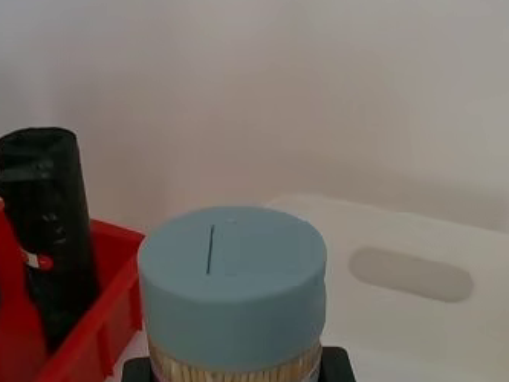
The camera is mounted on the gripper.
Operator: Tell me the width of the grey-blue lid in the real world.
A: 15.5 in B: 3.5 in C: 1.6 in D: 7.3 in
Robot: C
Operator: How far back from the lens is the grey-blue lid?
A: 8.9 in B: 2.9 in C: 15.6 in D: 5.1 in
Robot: D
